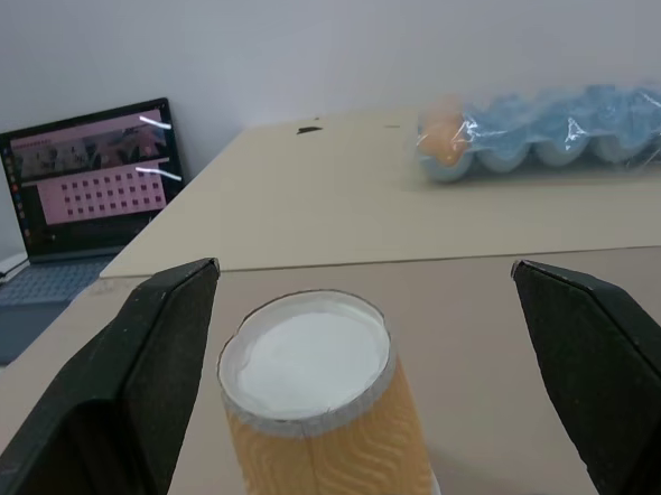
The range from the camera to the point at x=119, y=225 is 71.3cm.
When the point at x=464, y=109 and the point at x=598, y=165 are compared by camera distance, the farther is the point at x=464, y=109.
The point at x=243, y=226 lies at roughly 39.5cm from the camera.
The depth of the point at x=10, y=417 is 23.5cm.
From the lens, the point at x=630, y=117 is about 35.9cm away.
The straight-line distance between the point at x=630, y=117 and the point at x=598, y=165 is 4.3cm.
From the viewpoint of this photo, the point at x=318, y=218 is 38.3cm away.
